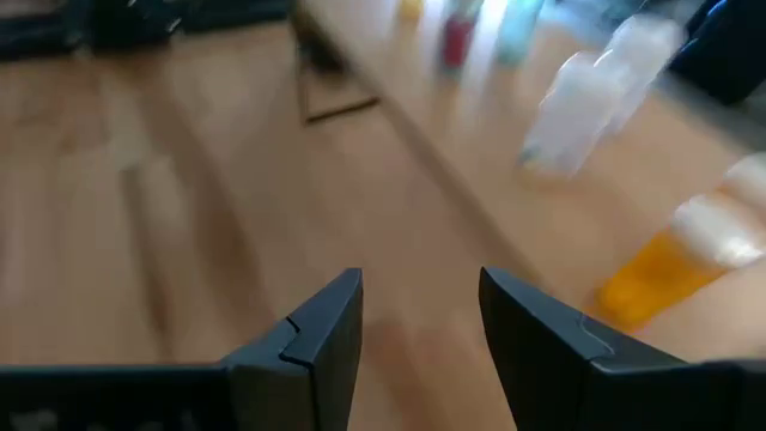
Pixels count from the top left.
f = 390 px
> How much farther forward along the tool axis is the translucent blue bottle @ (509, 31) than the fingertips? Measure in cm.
20.7
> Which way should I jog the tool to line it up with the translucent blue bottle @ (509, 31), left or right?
right
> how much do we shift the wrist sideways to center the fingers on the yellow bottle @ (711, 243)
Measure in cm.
8.2 right
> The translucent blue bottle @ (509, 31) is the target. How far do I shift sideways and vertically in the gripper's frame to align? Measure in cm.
7.3 right, then 8.2 up
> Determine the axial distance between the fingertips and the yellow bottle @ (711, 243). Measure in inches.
0.2
